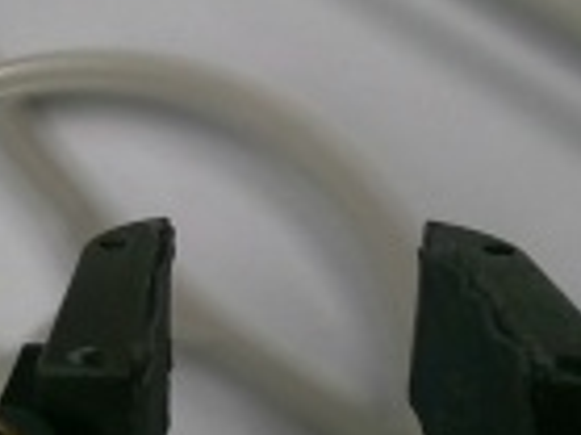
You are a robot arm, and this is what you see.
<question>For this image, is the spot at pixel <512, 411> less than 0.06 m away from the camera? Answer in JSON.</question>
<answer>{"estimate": false}</answer>
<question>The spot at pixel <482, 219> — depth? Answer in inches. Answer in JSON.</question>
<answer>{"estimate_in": 7.1}</answer>
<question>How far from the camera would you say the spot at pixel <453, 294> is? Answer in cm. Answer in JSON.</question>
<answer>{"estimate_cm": 9.2}</answer>
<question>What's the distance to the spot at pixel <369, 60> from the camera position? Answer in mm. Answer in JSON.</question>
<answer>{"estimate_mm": 198}</answer>
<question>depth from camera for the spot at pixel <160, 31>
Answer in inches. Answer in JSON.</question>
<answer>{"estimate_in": 8.0}</answer>
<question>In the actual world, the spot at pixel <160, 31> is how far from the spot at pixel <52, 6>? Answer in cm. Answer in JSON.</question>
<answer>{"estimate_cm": 2.7}</answer>
